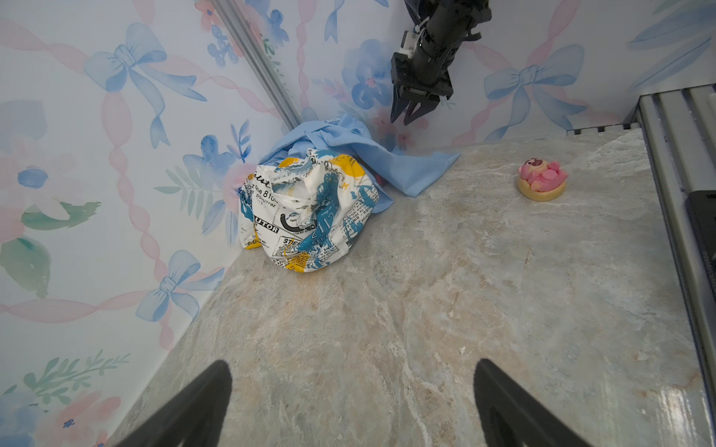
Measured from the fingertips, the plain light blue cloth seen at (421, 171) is 43 centimetres away.
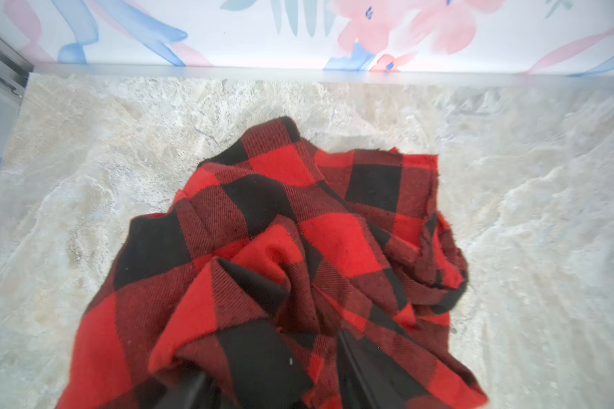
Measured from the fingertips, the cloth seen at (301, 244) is 5 centimetres away.
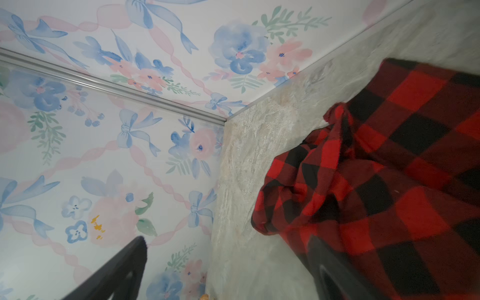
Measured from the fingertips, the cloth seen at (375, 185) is 23 centimetres away.
